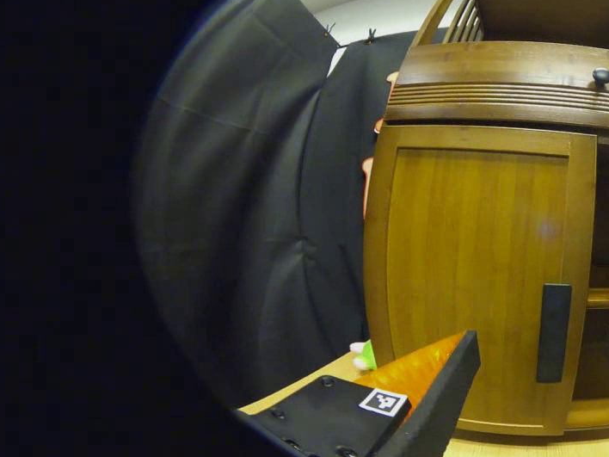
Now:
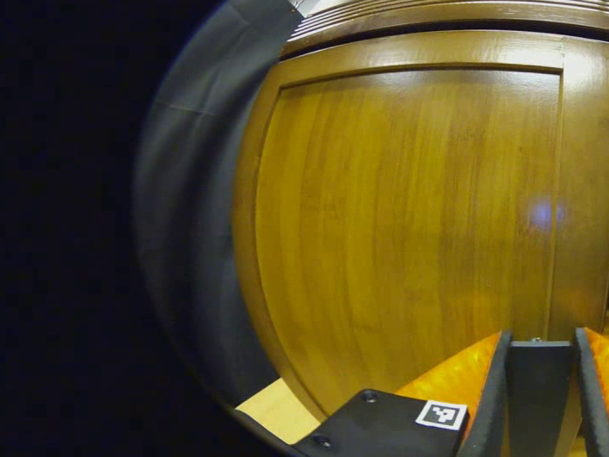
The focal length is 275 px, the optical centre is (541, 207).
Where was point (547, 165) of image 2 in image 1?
[560, 206]
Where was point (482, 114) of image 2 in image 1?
[530, 181]
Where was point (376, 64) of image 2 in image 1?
[467, 145]
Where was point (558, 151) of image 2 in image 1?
[565, 199]
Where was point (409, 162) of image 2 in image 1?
[493, 203]
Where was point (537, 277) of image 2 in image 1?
[554, 259]
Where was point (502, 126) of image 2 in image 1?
[538, 186]
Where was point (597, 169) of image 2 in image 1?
[584, 207]
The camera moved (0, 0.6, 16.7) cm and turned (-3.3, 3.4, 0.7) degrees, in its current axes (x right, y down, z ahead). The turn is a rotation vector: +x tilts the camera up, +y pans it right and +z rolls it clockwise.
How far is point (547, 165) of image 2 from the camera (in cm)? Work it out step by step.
Same point in image 1: (560, 206)
Lens distortion: too large to triangulate
Depth ≈ 15.1 cm
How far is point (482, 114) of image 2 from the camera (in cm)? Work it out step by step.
Same point in image 1: (530, 181)
Lens distortion: too large to triangulate
Depth ≈ 14.3 cm
